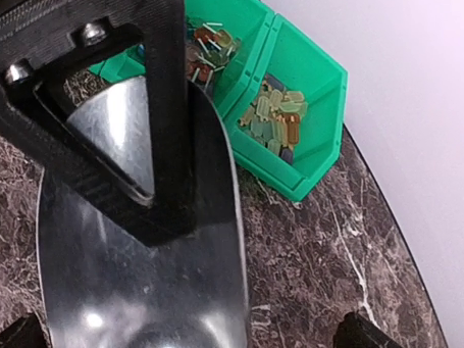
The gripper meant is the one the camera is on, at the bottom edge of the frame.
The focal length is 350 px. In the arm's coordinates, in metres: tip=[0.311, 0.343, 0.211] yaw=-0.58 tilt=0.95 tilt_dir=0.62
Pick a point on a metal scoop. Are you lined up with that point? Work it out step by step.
Metal scoop: at (143, 324)
Where the gripper would land, going straight down: (175, 335)
Gap right in the picture ≈ -0.009 m
Gap up in the picture ≈ 0.003 m
Picture right, in the arm's axes = (cos(yaw), sin(yaw)) = (cos(-0.58), sin(-0.58)) = (0.836, -0.548)
Picture up, in the arm's axes = (-sin(yaw), cos(yaw)) = (0.548, 0.836)
Move = gap right × picture right + gap up × picture up = -0.009 × (0.836, -0.548) + 0.003 × (0.548, 0.836) = (-0.006, 0.007) m
New position = tip + move = (0.311, 0.343) + (-0.006, 0.007) = (0.305, 0.350) m
Distance to move = √((-0.006)² + 0.007²) = 0.009 m
Lined up (within 0.02 m)? 0.009 < 0.02, so yes
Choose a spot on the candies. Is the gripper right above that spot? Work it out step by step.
Candies: at (275, 114)
Where the gripper would land, going straight down: (175, 335)
Gap right in the picture ≈ 0.205 m
Gap up in the picture ≈ 0.227 m
Picture right, in the arm's axes = (cos(yaw), sin(yaw)) = (cos(-0.58), sin(-0.58)) = (0.836, -0.548)
Picture up, in the arm's axes = (-sin(yaw), cos(yaw)) = (0.548, 0.836)
Move = gap right × picture right + gap up × picture up = 0.205 × (0.836, -0.548) + 0.227 × (0.548, 0.836) = (0.296, 0.077) m
New position = tip + move = (0.311, 0.343) + (0.296, 0.077) = (0.607, 0.420) m
Distance to move = √(0.296² + 0.077²) = 0.306 m
Lined up (within 0.02 m)? 0.306 ≥ 0.02, so no
